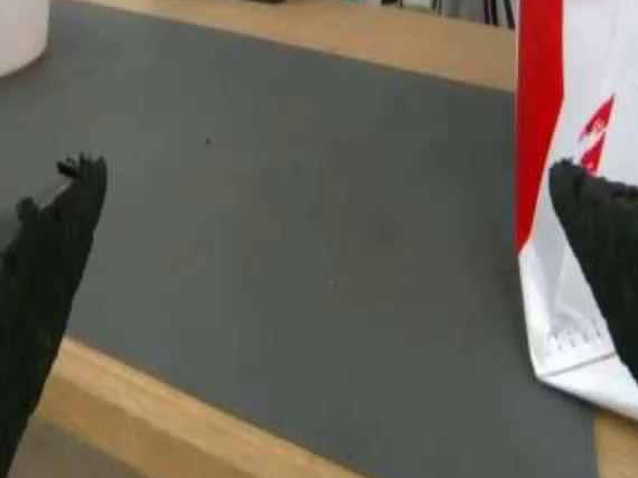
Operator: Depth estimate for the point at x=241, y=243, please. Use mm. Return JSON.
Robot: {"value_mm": 316}
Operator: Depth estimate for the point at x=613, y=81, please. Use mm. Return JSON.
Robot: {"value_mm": 204}
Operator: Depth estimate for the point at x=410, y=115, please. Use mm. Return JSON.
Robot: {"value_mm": 473}
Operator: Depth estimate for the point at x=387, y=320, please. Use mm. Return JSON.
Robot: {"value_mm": 278}
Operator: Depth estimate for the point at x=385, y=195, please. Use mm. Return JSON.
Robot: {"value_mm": 368}
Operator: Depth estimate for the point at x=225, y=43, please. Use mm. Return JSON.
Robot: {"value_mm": 574}
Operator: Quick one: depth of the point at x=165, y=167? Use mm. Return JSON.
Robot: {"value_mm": 372}
